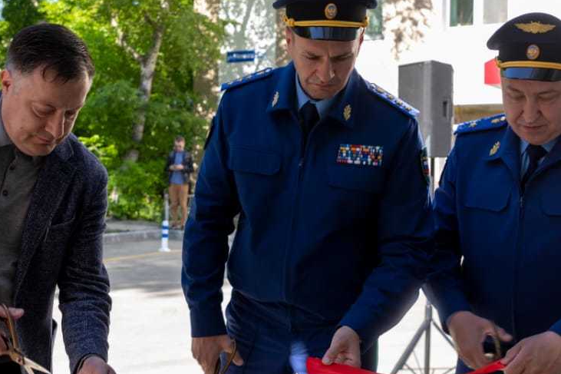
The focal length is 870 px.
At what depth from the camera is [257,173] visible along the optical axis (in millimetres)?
2719

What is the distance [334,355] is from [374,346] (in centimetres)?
27

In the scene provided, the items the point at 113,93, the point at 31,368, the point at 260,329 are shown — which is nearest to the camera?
the point at 31,368

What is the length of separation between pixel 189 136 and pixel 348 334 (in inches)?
803

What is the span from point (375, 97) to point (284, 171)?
15.1 inches

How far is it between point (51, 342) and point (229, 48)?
22096mm

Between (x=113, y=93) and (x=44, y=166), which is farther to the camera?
(x=113, y=93)

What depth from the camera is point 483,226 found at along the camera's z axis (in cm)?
270

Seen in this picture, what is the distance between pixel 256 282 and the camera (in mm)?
2725

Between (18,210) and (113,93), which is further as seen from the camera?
(113,93)

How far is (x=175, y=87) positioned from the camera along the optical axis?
80.6 ft

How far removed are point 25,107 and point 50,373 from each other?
0.82 metres

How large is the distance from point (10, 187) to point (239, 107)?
0.82 metres

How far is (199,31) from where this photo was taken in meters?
21.9

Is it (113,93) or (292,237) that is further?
(113,93)

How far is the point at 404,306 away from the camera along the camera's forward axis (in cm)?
271

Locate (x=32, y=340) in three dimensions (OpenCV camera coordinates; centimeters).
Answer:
(-72, 45, 249)

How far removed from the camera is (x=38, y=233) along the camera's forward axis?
7.89 ft

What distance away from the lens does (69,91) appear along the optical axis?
2208 millimetres

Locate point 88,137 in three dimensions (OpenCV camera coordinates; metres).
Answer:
(-4.64, -1.19, 20.71)

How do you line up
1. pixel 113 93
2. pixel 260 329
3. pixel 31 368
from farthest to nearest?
pixel 113 93
pixel 260 329
pixel 31 368

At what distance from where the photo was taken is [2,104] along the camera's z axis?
2328 mm

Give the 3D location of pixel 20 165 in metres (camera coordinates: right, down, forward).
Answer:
(-0.73, -0.06, 2.39)
